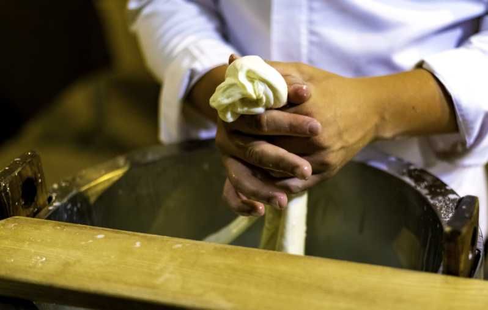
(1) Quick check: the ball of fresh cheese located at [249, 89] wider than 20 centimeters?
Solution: No.
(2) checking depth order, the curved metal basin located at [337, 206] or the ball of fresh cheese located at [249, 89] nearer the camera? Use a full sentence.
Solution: Of the curved metal basin located at [337, 206] and the ball of fresh cheese located at [249, 89], the one in front from the camera's view is the ball of fresh cheese.
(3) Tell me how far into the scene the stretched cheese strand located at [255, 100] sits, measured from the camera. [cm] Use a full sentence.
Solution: Relative to the camera, the stretched cheese strand located at [255, 100] sits at a depth of 107.5 centimeters.
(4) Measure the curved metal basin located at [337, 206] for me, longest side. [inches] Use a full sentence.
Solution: The true length of the curved metal basin located at [337, 206], not its pixel size, is 23.8 inches.
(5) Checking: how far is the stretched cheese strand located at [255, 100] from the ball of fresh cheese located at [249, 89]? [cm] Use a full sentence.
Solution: The Euclidean distance from the stretched cheese strand located at [255, 100] to the ball of fresh cheese located at [249, 89] measures 3.2 centimeters.
